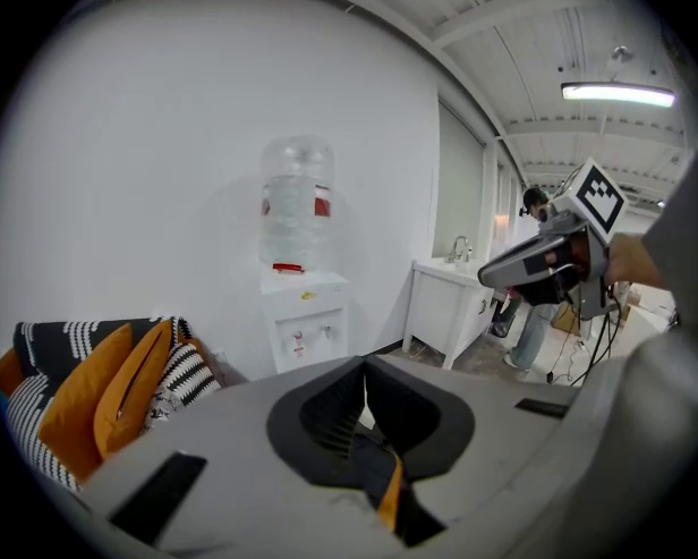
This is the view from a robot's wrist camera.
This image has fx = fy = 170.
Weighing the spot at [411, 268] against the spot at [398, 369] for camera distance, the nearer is the spot at [398, 369].
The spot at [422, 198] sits 109.5 cm from the camera.
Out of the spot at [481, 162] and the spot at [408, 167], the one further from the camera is the spot at [481, 162].
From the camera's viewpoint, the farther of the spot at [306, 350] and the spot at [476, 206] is the spot at [476, 206].
